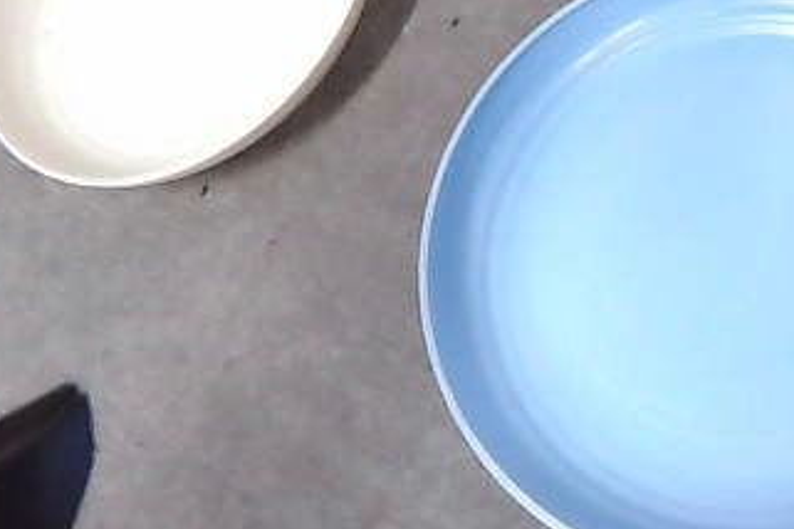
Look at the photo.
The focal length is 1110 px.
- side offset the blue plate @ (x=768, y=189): right 8.5 centimetres
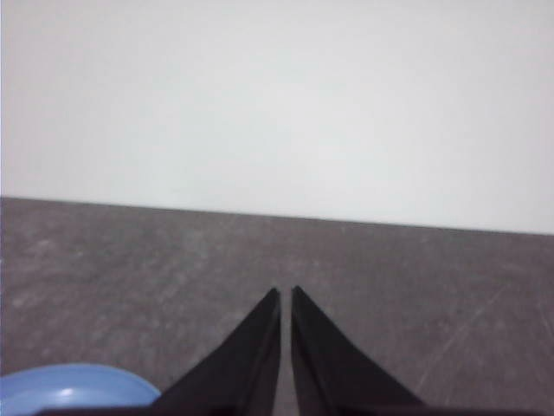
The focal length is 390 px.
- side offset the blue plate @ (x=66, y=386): left 17.3 centimetres
